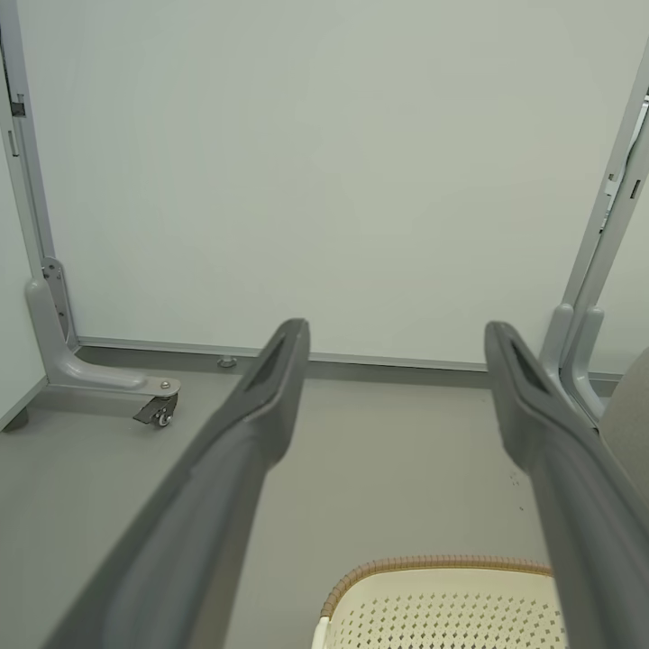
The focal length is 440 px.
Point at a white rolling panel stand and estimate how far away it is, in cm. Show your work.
Location: (324, 160)
Endpoints: (41, 184), (606, 184)
Apparent size = 606 − 41 = 565 px
Real size ≈ 95.8 cm
Depth = focal length × real size ÷ apparent size = 440 × 95.8 ÷ 565 = 74.6 cm
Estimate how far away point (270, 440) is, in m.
0.082
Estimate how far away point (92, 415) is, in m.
0.765
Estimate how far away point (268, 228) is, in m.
0.766
